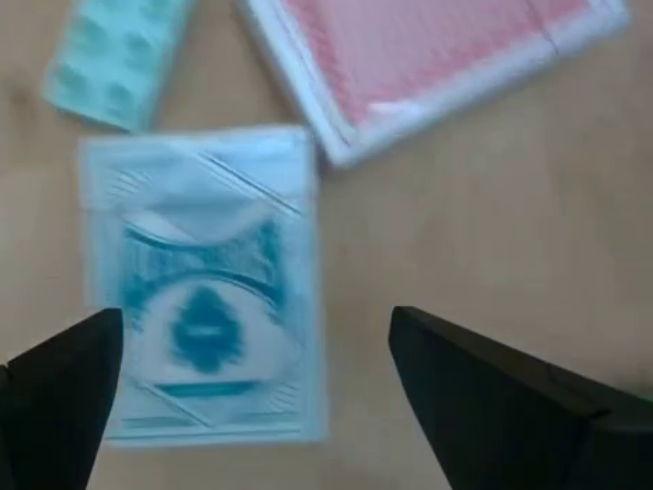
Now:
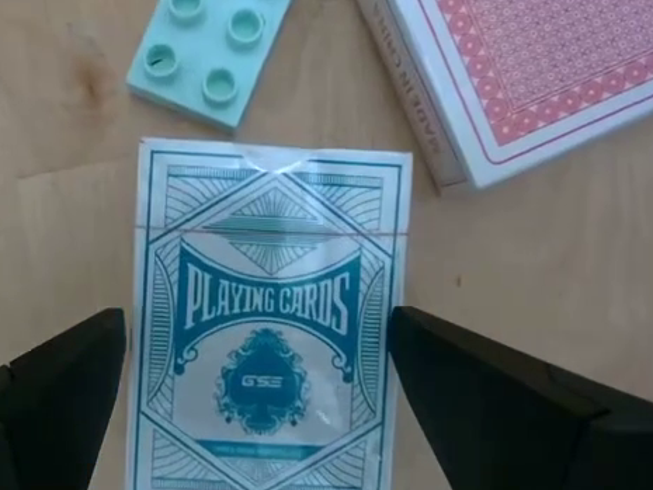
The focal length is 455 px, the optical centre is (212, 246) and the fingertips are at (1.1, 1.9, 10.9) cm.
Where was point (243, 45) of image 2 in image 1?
[139, 64]
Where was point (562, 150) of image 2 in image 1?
[403, 128]
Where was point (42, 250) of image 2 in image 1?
out of view
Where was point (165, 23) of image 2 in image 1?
[76, 52]
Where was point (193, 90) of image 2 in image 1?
[100, 103]
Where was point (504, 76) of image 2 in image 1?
[349, 70]
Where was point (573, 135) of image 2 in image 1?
[412, 114]
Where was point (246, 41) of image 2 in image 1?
[141, 60]
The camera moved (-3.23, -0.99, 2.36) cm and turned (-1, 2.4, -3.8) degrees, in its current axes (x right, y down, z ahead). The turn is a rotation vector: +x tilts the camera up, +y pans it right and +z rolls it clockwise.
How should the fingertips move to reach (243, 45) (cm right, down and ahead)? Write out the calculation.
Same point in image 1: (139, 64)
Lens distortion: small
With the camera's turn undone = (139, 64) rotated by (1, -2.4, 3.8) degrees = (131, 48)
Shift in x = 131 - 243 = -112 px
Pixels from centre = 131 - 212 = -81 px
Depth = (focal length × move right - pixels from centre × move ahead) / shift = (455 × (-3.23) - (-81) × 2.36) / (-112) = (-1469.65 - (-191.16)) / (-112) = -1278.49 / (-112) = 11.4 cm
Right of the camera = (x - centre x) × depth / focal length = (243 - 212) × 11.4 / 455 = 0.8 cm
Down from the camera = (y - centre y) × depth / focal length = (45 - 246) × 11.4 / 455 = -5.0 cm
From the fingertips = (right, down, depth) - fingertips = (0.8, -5.0, 11.4) - (1.1, 1.9, 10.9) = (-0.3, -6.9, 0.5) cm
Between the fingers? no
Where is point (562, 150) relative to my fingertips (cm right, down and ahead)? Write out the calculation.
Same point in image 1: (403, 128)
Lens distortion: small
With the camera's turn undone = (403, 128) rotated by (1, -2.4, 3.8) degrees = (389, 134)
Shift in x = 389 - 562 = -173 px
Pixels from centre = 389 - 212 = 177 px
Depth = (focal length × move right - pixels from centre × move ahead) / shift = (455 × (-3.23) - 177 × 2.36) / (-173) = (-1469.65 - 417.72) / (-173) = -1887.37 / (-173) = 10.9 cm
Right of the camera = (x - centre x) × depth / focal length = (562 - 212) × 10.9 / 455 = 8.4 cm
Down from the camera = (y - centre y) × depth / focal length = (150 - 246) × 10.9 / 455 = -2.3 cm
From the fingertips = (right, down, depth) - fingertips = (8.4, -2.3, 10.9) - (1.1, 1.9, 10.9) = (7.3, -4.2, 0.0) cm
Between the fingers? no
